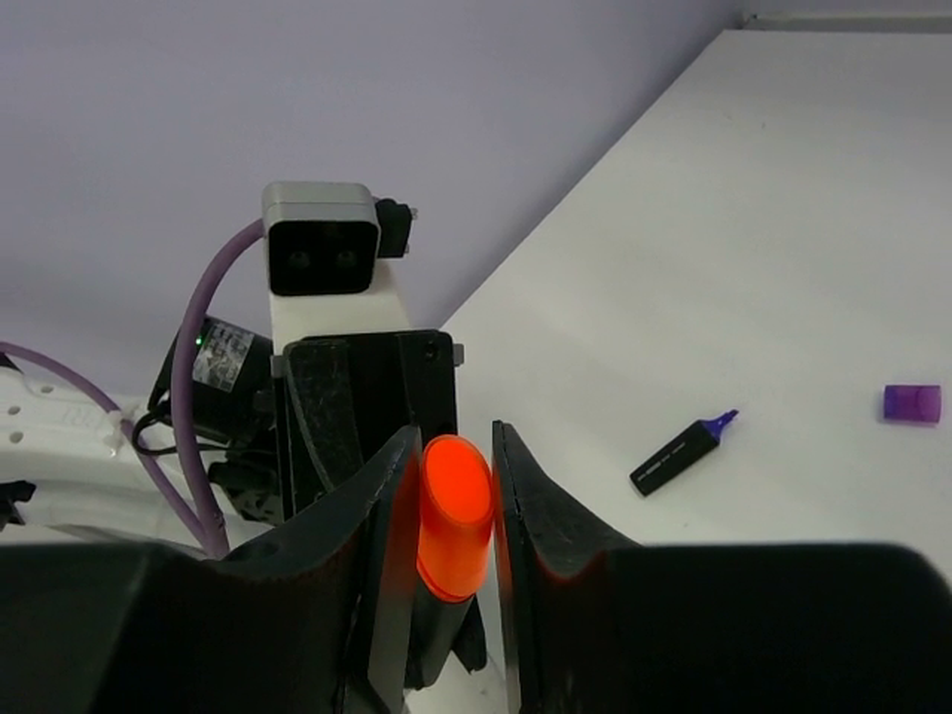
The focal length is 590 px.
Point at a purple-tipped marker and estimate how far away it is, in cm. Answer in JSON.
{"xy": [699, 439], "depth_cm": 45.6}
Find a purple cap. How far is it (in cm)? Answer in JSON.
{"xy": [908, 402], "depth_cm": 38.4}
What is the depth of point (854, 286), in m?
0.462
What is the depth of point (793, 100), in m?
0.608
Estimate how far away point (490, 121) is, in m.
0.700
